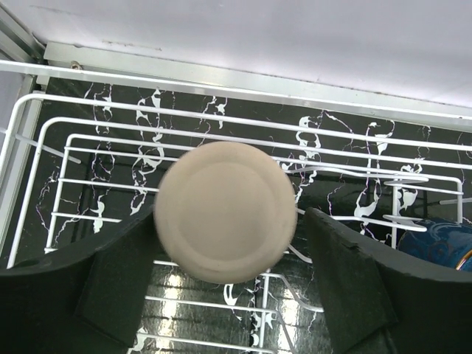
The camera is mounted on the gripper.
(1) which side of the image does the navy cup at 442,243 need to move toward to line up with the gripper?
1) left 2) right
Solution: 1
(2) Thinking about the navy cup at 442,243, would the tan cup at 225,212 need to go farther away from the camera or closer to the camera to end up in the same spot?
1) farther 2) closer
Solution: 1
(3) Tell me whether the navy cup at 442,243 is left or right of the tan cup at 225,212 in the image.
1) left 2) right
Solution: 2
